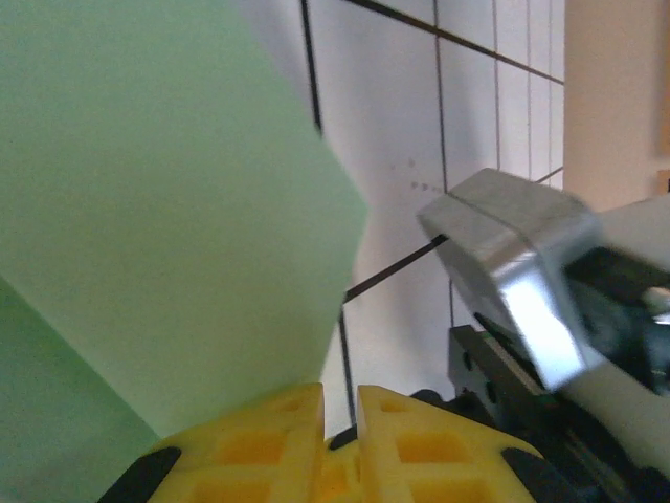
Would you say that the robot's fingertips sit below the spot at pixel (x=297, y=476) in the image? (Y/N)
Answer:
N
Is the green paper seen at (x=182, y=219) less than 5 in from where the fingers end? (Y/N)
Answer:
Y
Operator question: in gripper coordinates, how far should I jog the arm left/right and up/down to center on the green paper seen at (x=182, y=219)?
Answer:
left: 1.4 in, then up: 1.5 in
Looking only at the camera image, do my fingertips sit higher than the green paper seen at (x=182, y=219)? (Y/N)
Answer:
N
